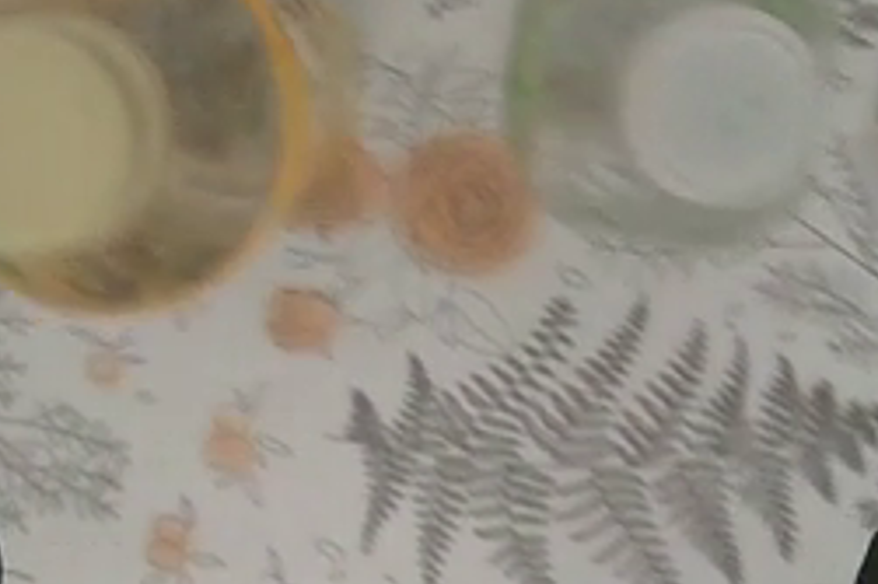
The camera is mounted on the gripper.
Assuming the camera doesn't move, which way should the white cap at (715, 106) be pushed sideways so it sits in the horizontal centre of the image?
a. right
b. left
b
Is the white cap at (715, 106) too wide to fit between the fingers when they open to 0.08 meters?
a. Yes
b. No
b
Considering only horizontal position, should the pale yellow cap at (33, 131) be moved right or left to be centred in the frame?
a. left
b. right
b
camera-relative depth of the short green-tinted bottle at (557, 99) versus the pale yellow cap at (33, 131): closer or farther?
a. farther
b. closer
a
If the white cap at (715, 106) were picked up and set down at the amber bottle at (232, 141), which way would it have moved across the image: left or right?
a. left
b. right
a
